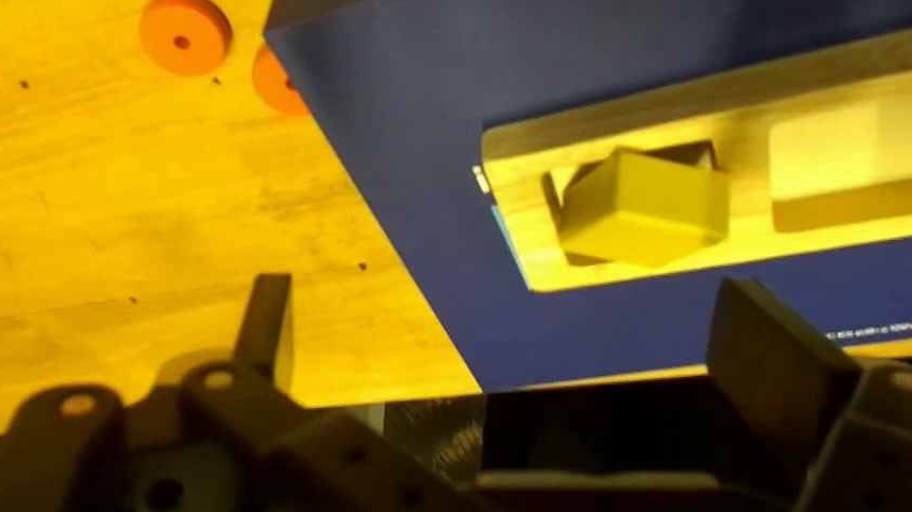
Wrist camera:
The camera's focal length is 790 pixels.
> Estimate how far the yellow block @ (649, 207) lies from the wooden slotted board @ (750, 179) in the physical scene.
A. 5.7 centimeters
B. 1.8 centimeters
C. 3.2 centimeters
C
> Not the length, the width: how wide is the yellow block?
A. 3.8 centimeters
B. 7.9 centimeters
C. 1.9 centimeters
A
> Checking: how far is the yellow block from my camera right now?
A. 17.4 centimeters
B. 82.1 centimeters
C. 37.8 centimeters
A
